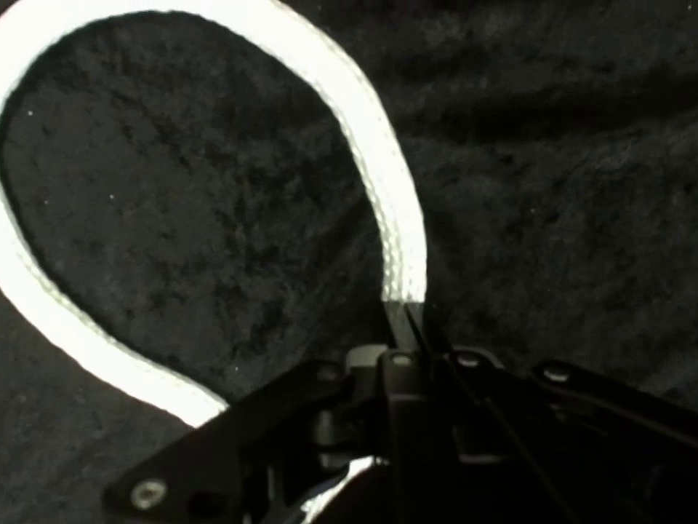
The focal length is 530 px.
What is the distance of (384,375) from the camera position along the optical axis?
123 millimetres

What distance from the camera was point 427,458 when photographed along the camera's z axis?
8.8cm

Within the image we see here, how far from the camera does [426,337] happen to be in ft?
0.47

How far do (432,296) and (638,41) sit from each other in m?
0.10

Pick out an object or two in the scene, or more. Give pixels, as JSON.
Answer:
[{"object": "white braided rope", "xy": [368, 131]}]

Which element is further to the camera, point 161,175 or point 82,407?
point 82,407

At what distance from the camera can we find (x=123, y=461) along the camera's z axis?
0.20m

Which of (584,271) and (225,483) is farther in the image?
(584,271)

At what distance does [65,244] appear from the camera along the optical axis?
0.18 metres

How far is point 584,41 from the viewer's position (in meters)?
0.16

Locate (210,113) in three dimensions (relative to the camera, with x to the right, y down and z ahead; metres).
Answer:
(-0.044, -0.047, 0.166)

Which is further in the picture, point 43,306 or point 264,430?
point 43,306

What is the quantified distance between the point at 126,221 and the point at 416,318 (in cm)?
10.1

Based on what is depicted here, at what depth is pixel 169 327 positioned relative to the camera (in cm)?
18.5

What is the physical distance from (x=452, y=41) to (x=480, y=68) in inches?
0.46

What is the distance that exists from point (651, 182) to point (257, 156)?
0.407 feet

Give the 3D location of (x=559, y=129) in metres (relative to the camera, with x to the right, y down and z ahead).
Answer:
(0.064, -0.041, 0.170)

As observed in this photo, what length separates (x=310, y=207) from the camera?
17.6 cm
